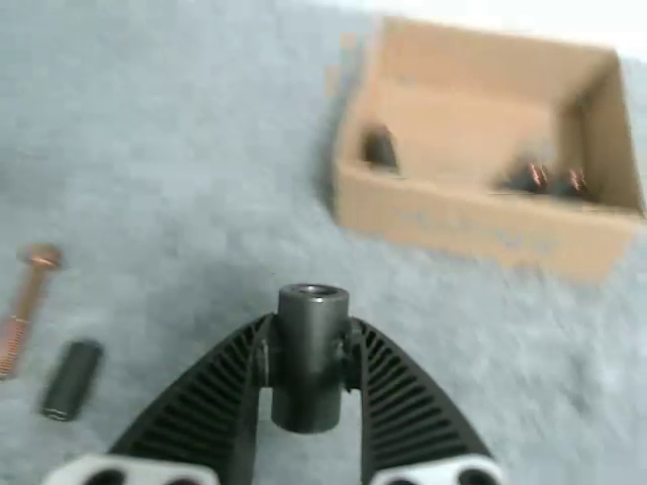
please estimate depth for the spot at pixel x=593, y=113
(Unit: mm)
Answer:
~307 millimeters
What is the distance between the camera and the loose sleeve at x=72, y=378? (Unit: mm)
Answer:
~211 millimeters
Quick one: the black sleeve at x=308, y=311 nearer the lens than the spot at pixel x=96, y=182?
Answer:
Yes
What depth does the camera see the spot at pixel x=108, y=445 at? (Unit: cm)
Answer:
~20.6 centimeters
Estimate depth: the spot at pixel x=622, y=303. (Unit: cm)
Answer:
~24.1 centimeters
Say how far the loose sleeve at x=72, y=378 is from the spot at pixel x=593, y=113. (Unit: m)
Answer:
~0.345 meters
